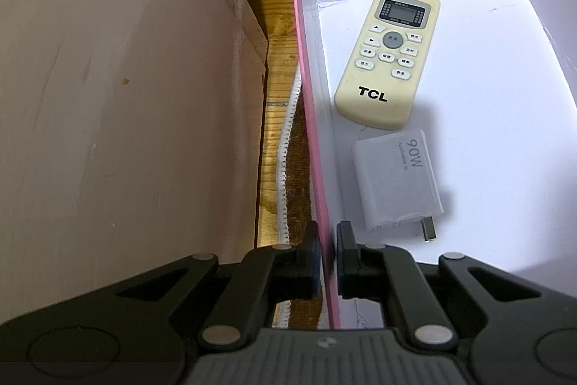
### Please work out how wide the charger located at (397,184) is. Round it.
0.05 meters

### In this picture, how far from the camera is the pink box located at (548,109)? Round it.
0.24 meters

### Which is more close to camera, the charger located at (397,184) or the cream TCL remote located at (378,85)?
the charger

